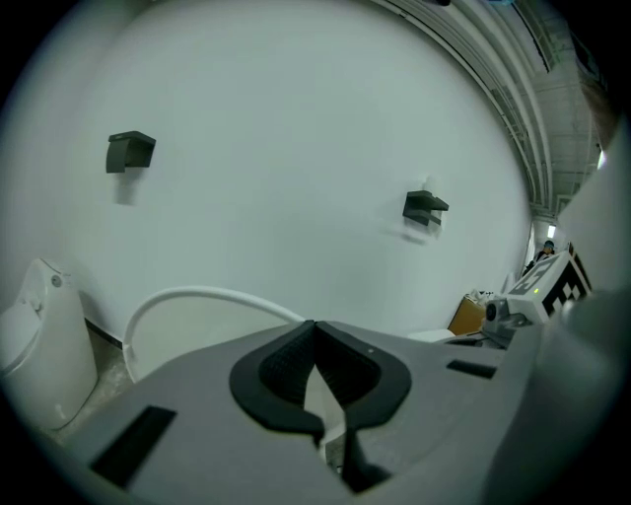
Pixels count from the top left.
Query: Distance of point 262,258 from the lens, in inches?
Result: Relative to the camera, point 262,258 sits at a depth of 18.5 in.
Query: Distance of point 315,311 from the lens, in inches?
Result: Relative to the camera, point 315,311 sits at a depth of 21.8 in.
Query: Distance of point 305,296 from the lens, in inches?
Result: Relative to the camera, point 305,296 sits at a depth of 20.9 in.
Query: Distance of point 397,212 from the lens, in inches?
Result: Relative to the camera, point 397,212 sits at a depth of 21.0 in.
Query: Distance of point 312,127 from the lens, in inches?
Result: Relative to the camera, point 312,127 sits at a depth of 15.9 in.
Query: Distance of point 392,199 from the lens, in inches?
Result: Relative to the camera, point 392,199 sits at a depth of 20.4 in.
